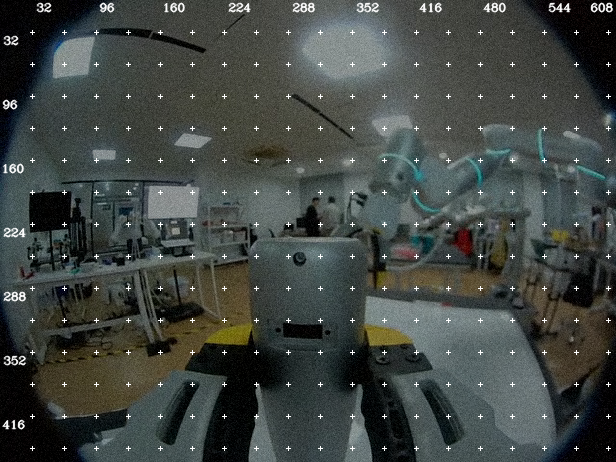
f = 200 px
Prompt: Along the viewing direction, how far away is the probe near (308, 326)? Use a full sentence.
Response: Measured from the camera, the probe near (308, 326) is 0.07 m away.

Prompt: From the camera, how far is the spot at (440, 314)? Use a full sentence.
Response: In camera coordinates, the spot at (440, 314) has a depth of 0.51 m.

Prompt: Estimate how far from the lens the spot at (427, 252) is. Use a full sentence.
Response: Looking through the camera, the spot at (427, 252) is about 1.73 m away.

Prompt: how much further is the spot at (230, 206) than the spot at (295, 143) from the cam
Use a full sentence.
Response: The extra depth of the spot at (230, 206) over the spot at (295, 143) is 1.01 m.

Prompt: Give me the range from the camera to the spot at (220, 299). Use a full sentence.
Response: The distance between the camera and the spot at (220, 299) comes out to 2.54 m.

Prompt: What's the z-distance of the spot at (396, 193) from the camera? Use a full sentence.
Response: From the viewpoint of this photo, the spot at (396, 193) is 0.39 m away.

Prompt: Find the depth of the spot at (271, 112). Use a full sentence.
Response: The distance from the camera to the spot at (271, 112) is 2.46 m.

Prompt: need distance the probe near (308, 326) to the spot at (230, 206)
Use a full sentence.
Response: The Euclidean distance from the probe near (308, 326) to the spot at (230, 206) measures 5.07 m.

